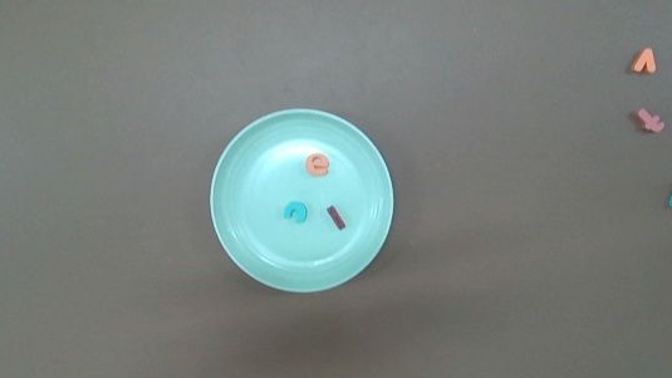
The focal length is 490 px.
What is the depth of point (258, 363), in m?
0.58
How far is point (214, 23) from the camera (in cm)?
52.0
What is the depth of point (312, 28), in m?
0.52
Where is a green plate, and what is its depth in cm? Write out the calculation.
Location: (264, 186)
Edge pixels: (302, 109), (302, 291)
Size in pixels = 291 - 109 = 182 px
Real size ≈ 19.7 cm
Distance from the camera = focal length * real size / size in pixels = 490 * 19.7 / 182 = 53.0 cm
